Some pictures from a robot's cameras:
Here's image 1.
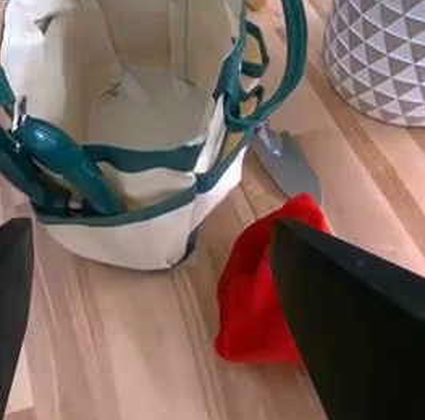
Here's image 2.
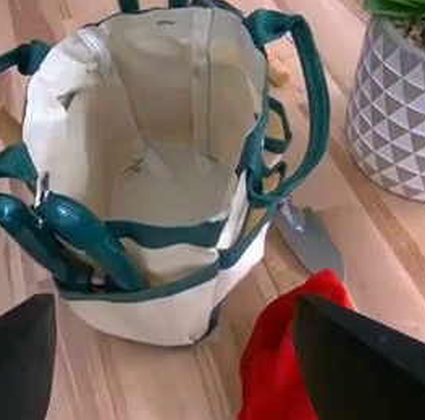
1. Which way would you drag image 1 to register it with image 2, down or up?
Down
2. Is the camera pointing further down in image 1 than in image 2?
Yes
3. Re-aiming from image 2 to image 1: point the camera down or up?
Down
